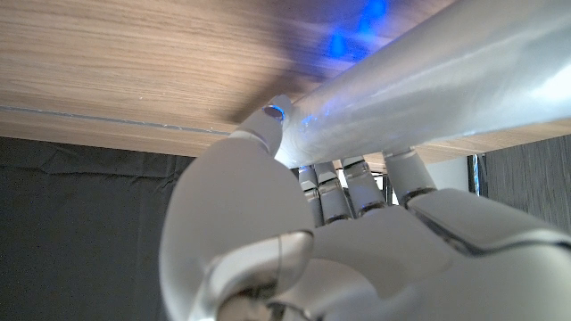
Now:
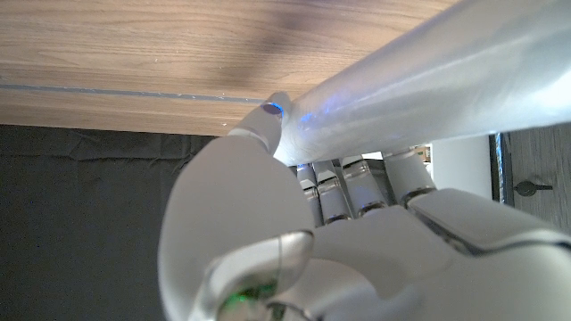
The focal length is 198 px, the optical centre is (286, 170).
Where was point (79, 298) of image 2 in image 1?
out of view
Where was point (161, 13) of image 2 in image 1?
[147, 64]
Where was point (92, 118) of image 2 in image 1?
[69, 135]
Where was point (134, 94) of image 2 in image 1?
[116, 121]
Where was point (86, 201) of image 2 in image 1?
[56, 218]
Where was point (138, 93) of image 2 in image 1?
[121, 120]
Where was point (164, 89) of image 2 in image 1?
[149, 120]
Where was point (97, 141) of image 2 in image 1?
[74, 154]
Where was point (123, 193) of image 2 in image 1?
[98, 210]
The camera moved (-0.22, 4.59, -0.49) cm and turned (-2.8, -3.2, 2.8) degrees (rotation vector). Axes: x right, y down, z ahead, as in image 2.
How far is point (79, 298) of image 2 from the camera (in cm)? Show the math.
In image 1: out of view, so can't triangulate
Estimated depth: about 70.5 cm
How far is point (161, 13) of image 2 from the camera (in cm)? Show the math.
In image 1: (147, 64)
Lens distortion: small, but non-square pixels can throw off triangulation
Estimated depth: about 19.1 cm
